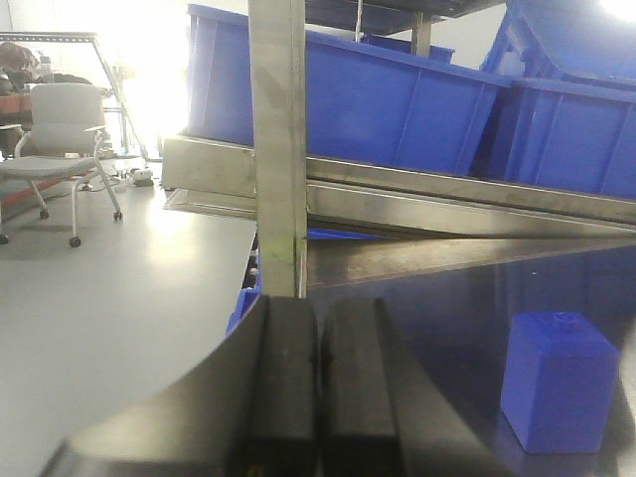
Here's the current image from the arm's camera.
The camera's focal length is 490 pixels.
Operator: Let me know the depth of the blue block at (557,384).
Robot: 0.28 m
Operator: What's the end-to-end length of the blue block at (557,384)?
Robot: 0.08 m
